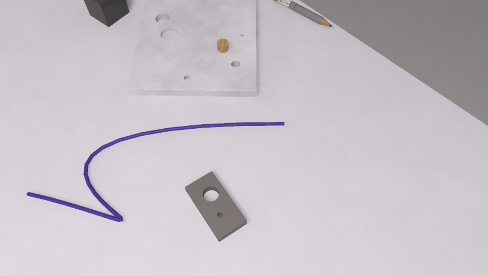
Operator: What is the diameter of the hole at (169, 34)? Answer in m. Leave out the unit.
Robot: 0.02
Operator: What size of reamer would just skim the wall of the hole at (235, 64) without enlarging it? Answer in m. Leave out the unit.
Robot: 0.01
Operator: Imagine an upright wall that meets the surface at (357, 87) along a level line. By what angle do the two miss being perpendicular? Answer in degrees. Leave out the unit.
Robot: 0
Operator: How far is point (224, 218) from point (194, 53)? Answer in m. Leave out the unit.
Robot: 0.21
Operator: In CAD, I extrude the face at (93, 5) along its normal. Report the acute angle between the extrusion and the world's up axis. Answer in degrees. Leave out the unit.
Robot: 90
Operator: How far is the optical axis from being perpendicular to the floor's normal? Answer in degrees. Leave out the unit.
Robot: 59
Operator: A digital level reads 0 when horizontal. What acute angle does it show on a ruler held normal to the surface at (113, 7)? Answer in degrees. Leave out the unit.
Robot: 0
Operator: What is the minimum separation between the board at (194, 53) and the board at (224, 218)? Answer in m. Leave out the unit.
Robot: 0.10
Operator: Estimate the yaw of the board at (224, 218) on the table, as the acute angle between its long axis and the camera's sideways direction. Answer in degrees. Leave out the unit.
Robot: 56
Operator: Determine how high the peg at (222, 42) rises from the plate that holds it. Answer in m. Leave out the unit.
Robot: 0.01
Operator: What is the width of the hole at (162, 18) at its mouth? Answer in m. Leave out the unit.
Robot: 0.02
